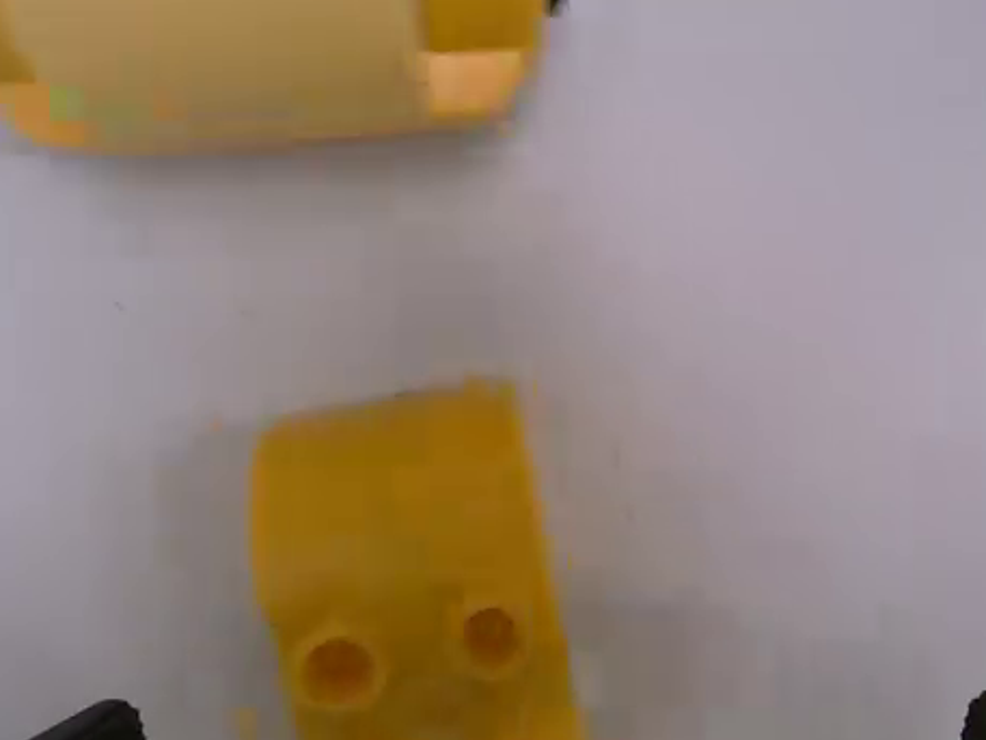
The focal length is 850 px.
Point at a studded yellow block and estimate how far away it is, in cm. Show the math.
Pixel: (395, 540)
Edge pixels: (282, 665), (554, 610)
Span in the image = √((554 - 282)² + (665 - 610)²) = 278 px
Actual span ≈ 2.9 cm
Distance = focal length × actual span / span in the image = 850 × 2.9 / 278 = 8.9 cm
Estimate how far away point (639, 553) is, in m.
0.117
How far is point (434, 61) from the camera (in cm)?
8.0
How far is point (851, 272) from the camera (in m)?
0.113
